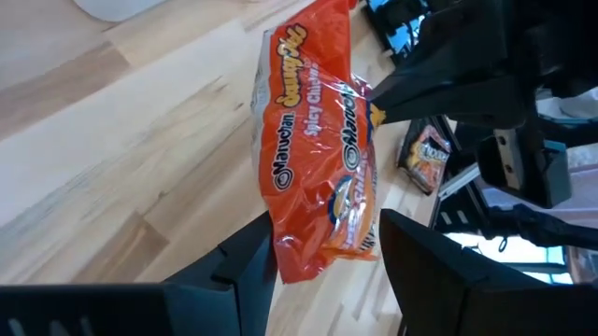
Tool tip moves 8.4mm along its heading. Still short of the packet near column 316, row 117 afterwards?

Yes.

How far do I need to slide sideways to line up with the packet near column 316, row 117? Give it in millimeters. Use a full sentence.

To line the gripper up with the packet near column 316, row 117, it needs to move 4mm to the left.

